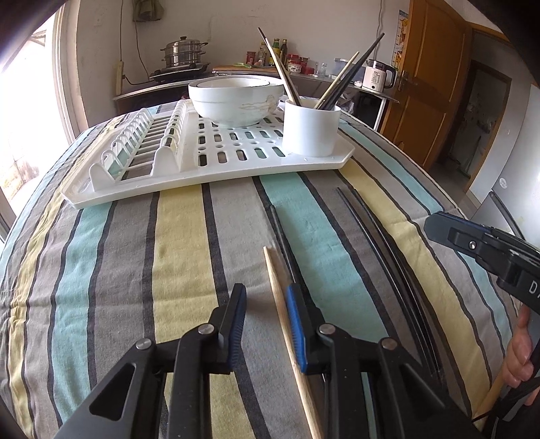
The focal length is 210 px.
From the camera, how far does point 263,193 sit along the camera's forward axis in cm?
19.4

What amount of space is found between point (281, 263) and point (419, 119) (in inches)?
72.77

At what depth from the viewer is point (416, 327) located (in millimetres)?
116

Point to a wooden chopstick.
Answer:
(286, 327)

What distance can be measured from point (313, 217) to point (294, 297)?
0.094m

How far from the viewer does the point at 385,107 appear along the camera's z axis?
1.085m

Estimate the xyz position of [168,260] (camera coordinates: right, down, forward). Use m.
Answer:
(-0.072, 0.018, 0.139)

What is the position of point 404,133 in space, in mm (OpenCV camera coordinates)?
(1107, -832, 1259)

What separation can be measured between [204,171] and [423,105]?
5.981ft

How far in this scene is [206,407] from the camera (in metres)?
0.045

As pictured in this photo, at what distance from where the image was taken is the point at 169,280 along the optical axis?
0.422ft

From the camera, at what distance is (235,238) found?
0.157 meters

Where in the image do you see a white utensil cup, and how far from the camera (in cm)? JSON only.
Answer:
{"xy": [311, 130], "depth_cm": 20.5}

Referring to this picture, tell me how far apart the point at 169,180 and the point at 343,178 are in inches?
7.50

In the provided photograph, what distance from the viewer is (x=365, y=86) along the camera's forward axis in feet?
3.220

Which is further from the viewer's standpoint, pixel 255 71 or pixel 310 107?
pixel 255 71

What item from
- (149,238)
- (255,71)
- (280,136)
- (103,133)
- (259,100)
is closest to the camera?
(149,238)

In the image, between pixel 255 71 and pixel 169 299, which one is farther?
pixel 255 71

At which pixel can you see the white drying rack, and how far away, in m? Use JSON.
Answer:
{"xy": [215, 169], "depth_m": 0.201}

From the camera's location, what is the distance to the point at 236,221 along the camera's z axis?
0.169m
